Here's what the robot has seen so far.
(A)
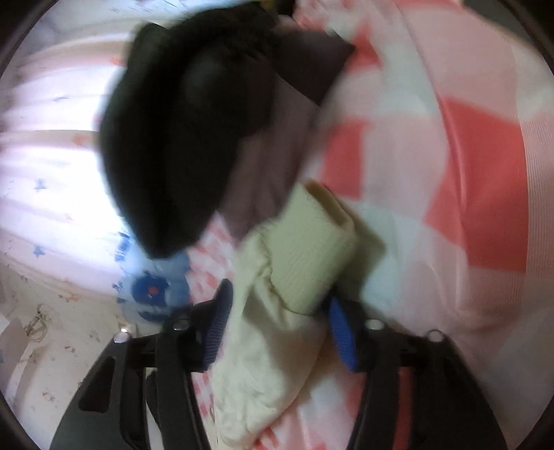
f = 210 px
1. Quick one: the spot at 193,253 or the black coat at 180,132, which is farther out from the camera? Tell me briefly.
The spot at 193,253 is further away.
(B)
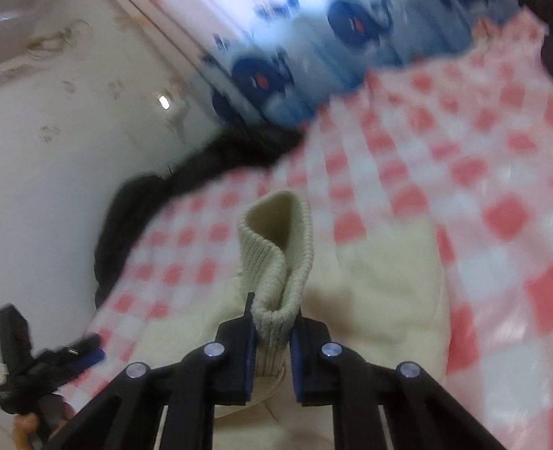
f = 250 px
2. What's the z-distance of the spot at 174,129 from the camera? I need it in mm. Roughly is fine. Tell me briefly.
About 1051 millimeters from the camera.
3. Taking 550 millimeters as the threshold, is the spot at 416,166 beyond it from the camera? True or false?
false
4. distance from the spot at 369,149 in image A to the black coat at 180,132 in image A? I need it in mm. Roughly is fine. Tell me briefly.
Approximately 157 millimeters.
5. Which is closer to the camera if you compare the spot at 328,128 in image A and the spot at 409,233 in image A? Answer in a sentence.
The spot at 409,233 in image A is the nearer one.
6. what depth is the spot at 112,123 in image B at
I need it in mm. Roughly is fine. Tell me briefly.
I'd say 1028 millimeters.
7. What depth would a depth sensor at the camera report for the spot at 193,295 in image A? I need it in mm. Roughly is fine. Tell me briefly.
About 911 millimeters from the camera.
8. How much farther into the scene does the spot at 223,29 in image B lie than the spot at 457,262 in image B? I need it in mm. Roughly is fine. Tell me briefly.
494 millimeters farther.
